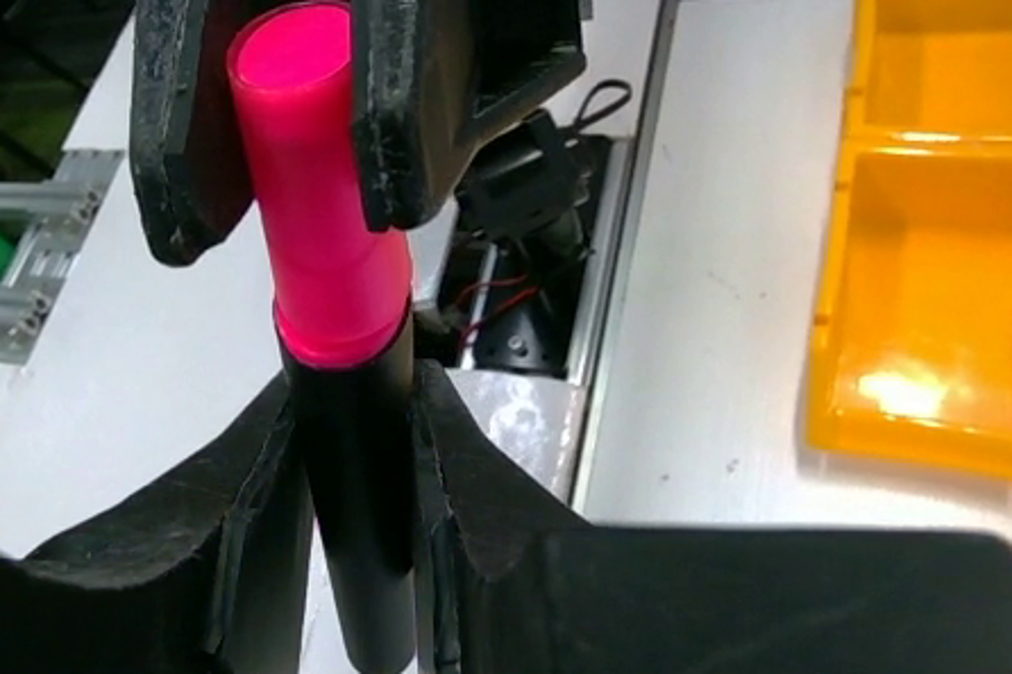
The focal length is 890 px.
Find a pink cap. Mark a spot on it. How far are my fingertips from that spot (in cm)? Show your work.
Where the fingertips would meet: pixel (363, 376), depth ~ 14.9 cm
Pink cap: pixel (341, 277), depth ~ 10.1 cm
Ahead = object depth - fingertip depth = 10.1 - 14.9 = -4.8 cm
Right of the fingertips ~ -0.1 cm
Down from the fingertips ~ -1.7 cm
Straight-line distance = sqrt(ahead**2 + right**2 + down**2) = sqrt((-4.8)**2 + (-0.1)**2 + (-1.7)**2) = 5.1 cm
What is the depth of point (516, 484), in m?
0.09
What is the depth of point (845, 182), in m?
0.52
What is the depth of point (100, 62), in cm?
242.4
